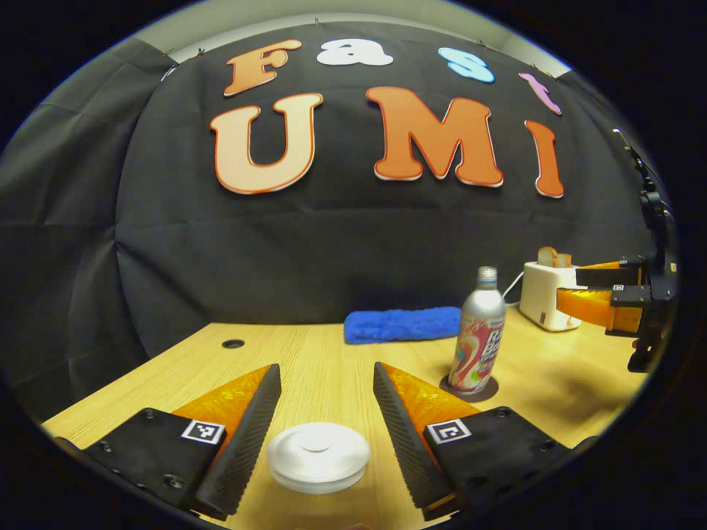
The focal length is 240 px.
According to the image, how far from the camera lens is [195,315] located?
0.549 metres

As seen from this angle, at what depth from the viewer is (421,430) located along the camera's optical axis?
0.226 feet

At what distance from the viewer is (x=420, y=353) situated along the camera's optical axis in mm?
415

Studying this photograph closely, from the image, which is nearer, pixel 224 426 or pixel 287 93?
pixel 224 426

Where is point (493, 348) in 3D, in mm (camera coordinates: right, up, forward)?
(182, -117, 245)

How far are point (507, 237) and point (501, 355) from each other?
0.366 m

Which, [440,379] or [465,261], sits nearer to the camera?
[440,379]

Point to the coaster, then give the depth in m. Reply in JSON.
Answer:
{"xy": [471, 397], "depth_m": 0.256}

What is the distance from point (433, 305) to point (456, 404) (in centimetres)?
54.6

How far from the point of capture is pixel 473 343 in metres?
0.252

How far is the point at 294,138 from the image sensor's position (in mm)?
485

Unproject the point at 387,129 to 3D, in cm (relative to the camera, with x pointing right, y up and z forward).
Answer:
(9.6, 37.4, 48.4)

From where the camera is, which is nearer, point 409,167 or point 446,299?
point 409,167

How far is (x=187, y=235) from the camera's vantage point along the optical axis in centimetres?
49.8

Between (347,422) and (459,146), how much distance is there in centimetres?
67.5

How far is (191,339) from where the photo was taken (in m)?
0.447

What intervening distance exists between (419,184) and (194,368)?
65.5 cm

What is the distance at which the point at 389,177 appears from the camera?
51.5 cm
